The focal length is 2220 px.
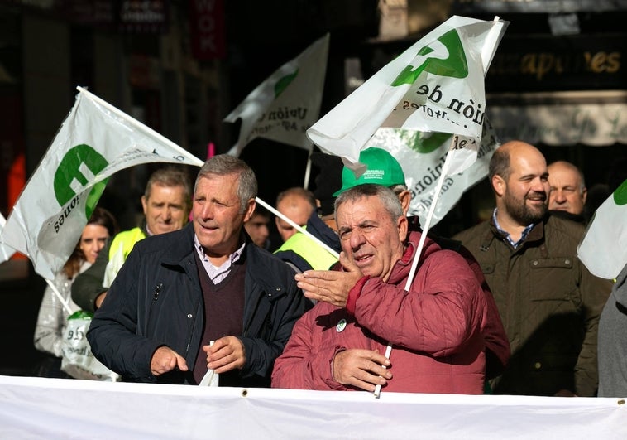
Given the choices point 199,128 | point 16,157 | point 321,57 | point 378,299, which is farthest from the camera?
point 199,128

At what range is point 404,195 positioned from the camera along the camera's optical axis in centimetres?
955

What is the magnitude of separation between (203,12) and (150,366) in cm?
3326

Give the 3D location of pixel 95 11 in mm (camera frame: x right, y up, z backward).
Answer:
(-3302, 3157, -33625)

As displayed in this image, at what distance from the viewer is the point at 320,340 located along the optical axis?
8.45 metres

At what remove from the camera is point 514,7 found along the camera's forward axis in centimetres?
2723

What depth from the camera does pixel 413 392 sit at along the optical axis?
780cm

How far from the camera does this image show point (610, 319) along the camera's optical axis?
27.6 feet

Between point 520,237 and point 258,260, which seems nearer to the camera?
point 258,260

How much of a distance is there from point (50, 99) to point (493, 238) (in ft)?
72.4

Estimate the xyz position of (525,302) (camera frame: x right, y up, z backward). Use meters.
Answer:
(1.08, -0.42, -11.27)

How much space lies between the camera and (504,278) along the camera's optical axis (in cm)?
1143

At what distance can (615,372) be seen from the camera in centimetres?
832

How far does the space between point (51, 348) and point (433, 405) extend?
581 cm

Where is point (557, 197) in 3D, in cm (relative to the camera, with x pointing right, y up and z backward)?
(165, 15, -1495)

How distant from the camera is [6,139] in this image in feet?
101

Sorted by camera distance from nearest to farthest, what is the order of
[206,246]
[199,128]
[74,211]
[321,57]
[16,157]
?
[206,246] → [74,211] → [321,57] → [16,157] → [199,128]

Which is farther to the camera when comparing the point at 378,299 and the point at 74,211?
the point at 74,211

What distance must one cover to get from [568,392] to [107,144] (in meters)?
2.70

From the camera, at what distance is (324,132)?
778 centimetres

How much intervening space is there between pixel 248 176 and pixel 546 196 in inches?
100

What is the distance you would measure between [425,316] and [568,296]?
3.79 m
